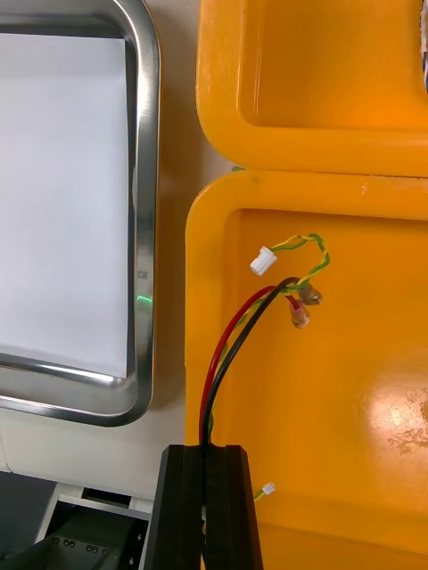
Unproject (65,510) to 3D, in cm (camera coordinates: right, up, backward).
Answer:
(-23.5, -37.7, -57.9)

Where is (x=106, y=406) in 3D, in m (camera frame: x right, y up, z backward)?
(-0.069, -0.085, -0.243)

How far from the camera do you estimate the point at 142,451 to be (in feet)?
0.955

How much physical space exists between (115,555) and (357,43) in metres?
0.643

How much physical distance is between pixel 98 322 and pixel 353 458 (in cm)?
20.8

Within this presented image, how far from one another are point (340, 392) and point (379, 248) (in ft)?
0.329

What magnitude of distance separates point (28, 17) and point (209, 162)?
0.118m

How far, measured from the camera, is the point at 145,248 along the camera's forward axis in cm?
19.3

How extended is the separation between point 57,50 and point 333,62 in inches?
5.74

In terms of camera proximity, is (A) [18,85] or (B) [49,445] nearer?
(A) [18,85]

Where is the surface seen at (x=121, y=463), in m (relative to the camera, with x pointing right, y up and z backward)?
(-0.073, -0.153, -0.300)

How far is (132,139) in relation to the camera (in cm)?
19.9

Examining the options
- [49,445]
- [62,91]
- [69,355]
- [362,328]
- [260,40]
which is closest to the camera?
[260,40]

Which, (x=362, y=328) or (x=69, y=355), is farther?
(x=69, y=355)

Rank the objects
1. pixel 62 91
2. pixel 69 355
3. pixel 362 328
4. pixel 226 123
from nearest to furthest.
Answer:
pixel 226 123 → pixel 62 91 → pixel 362 328 → pixel 69 355

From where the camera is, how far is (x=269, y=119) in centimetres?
18.7

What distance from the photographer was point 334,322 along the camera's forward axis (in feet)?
0.723

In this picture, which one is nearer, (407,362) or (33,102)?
(33,102)

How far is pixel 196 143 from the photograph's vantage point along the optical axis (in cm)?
20.0

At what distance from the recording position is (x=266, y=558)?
0.900ft

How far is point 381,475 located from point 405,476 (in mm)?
16

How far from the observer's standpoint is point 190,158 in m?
0.203

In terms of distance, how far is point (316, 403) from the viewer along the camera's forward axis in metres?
0.243
